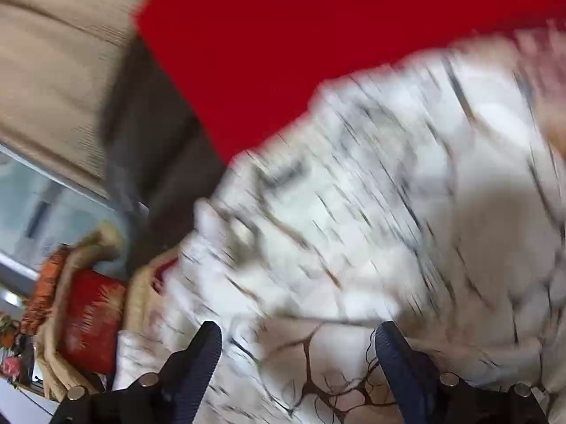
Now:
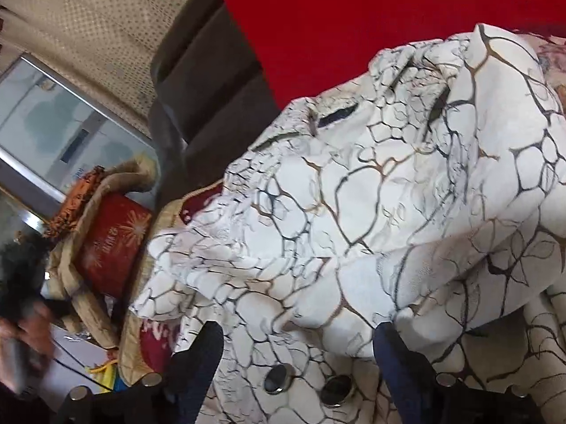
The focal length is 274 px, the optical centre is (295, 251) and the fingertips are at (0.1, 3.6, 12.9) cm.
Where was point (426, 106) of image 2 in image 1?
[385, 169]
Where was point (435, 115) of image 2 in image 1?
[399, 186]
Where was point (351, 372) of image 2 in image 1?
out of view
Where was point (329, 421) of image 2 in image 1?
out of view
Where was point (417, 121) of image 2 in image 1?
[377, 190]
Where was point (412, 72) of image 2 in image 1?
[363, 120]
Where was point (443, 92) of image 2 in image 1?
[405, 153]
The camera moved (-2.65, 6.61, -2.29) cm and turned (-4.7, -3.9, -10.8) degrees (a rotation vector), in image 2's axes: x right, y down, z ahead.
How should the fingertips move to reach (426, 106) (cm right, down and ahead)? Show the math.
Match in image 1: (385, 169)
Lens distortion: too large to triangulate
Depth ≈ 18.1 cm
Right of the camera ≈ 10.6 cm
Down from the camera ≈ -11.8 cm
From the fingertips = (right, down, depth) - fingertips = (10.6, -11.8, 18.1) - (0.1, 3.6, 12.9) = (10.5, -15.4, 5.2) cm
Would the fingertips close on that exact spot? no
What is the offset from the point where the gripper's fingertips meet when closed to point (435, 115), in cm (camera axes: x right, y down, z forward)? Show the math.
Match in image 1: (399, 186)
Lens distortion: too large to triangulate
Depth ≈ 17.0 cm
Right of the camera ≈ 10.7 cm
Down from the camera ≈ -10.4 cm
From the fingertips = (right, down, depth) - fingertips = (10.7, -10.4, 17.0) - (0.1, 3.6, 12.9) = (10.6, -14.0, 4.1) cm
Would the fingertips close on that exact spot? no
